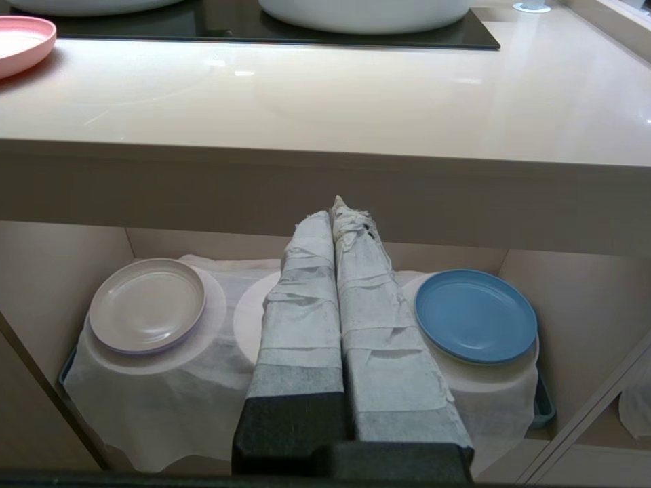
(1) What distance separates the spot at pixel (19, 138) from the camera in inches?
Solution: 13.8
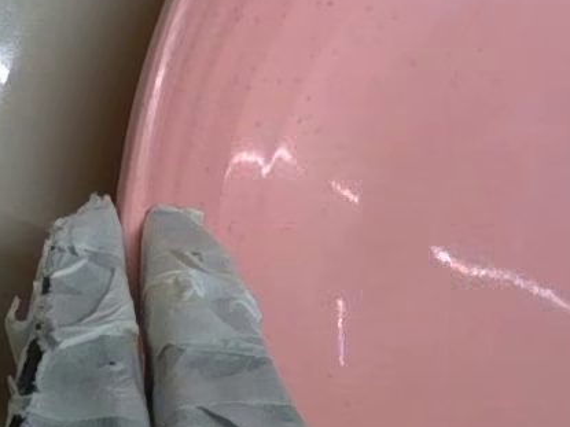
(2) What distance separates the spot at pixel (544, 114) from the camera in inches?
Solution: 8.3
